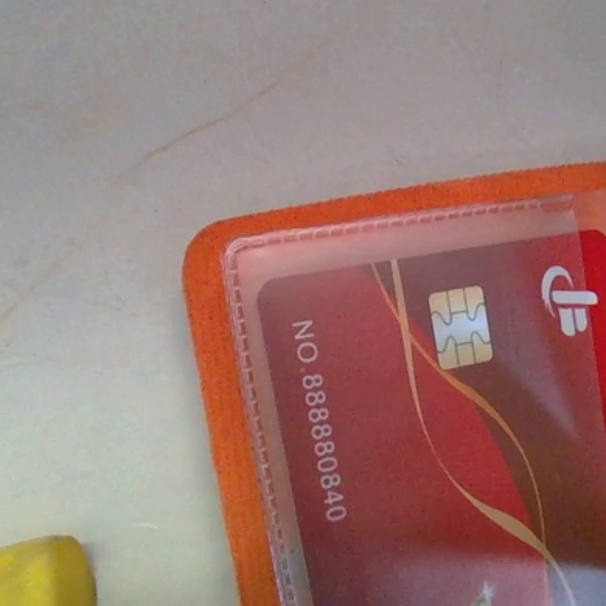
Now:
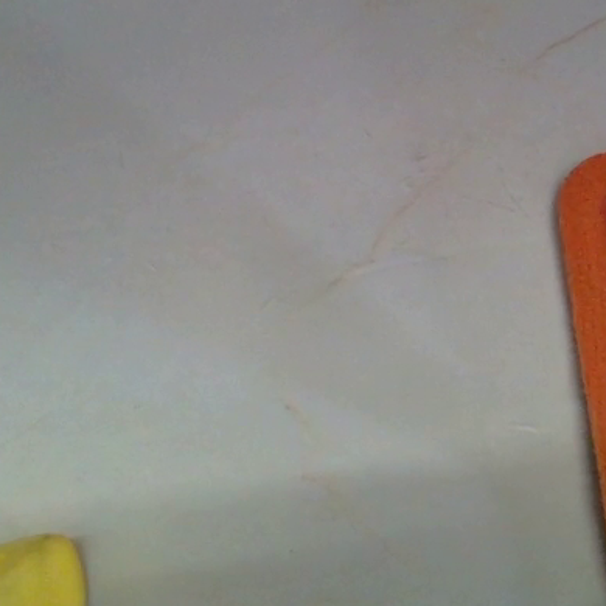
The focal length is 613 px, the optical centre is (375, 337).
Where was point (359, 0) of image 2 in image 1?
out of view
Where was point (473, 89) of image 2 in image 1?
[73, 194]
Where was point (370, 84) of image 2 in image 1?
out of view
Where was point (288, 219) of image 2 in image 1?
out of view
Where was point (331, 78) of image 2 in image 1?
out of view
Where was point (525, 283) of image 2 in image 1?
[136, 377]
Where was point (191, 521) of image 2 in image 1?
out of view
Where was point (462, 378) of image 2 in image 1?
[77, 475]
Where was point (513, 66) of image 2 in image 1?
[111, 171]
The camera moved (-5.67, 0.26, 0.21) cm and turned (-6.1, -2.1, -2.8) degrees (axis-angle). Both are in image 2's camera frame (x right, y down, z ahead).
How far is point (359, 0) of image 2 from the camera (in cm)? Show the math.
Match in image 1: out of view, so can't triangulate
Depth ≈ 8.9 cm
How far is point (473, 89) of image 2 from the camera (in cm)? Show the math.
Match in image 1: (73, 194)
Lens distortion: small
With the camera's turn undone = (73, 194) rotated by (6.1, 2.1, 2.8) degrees = (100, 112)
Parallax in x = 100 − 473 = -373 px
Pixels from centre = 100 − 375 = -275 px
Depth = (focal length × move right − pixels from centre × move ahead) / parallax = (613 × (-5.67) − (-275) × 0.21) / (-373) = (-3475.71 − (-57.75)) / (-373) = -3417.96 / (-373) = 9.2 cm
